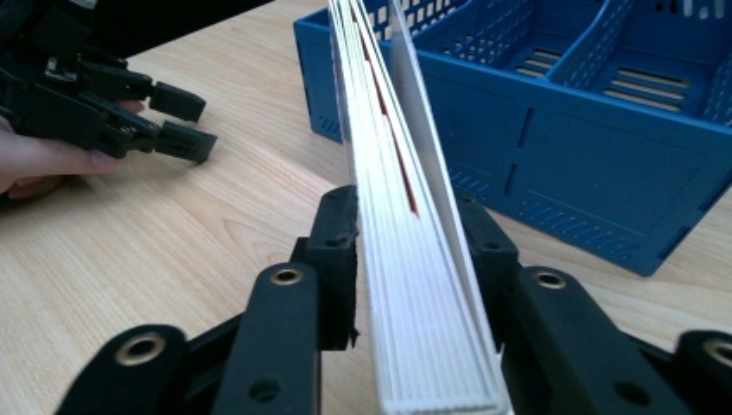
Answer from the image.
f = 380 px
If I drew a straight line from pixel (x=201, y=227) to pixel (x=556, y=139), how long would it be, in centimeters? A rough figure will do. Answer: 22
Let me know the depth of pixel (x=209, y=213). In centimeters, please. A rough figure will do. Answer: 25
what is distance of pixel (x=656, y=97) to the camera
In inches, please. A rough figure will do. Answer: 13
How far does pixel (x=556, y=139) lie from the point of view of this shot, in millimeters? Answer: 187
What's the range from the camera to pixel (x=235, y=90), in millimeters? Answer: 368
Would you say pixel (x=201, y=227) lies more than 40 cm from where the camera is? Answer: no
